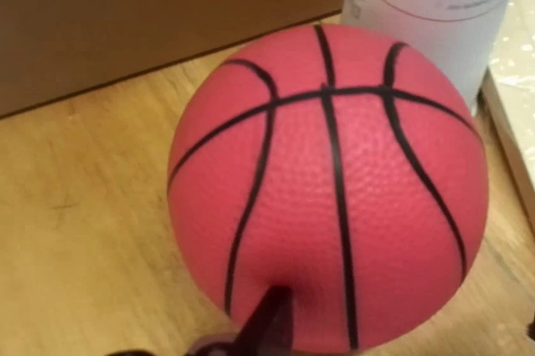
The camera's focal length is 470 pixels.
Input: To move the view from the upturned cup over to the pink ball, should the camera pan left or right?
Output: left
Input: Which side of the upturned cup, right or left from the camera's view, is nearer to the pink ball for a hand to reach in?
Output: left
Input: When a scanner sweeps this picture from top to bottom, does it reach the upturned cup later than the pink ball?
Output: no
